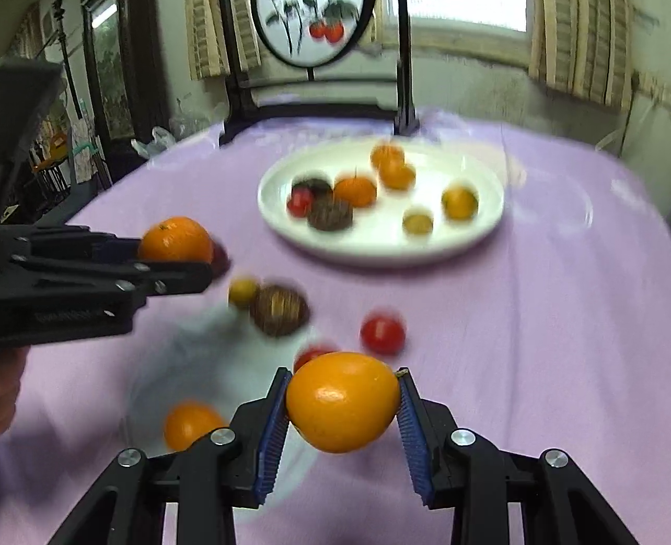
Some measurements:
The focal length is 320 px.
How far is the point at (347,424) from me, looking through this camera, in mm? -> That's 88 millimetres.
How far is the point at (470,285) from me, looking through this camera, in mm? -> That's 244 millimetres.
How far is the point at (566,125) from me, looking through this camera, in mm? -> That's 792 millimetres.
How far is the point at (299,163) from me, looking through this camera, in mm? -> That's 387 millimetres.
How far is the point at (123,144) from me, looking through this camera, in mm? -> That's 1430 millimetres.
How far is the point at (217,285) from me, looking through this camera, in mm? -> That's 270 millimetres.
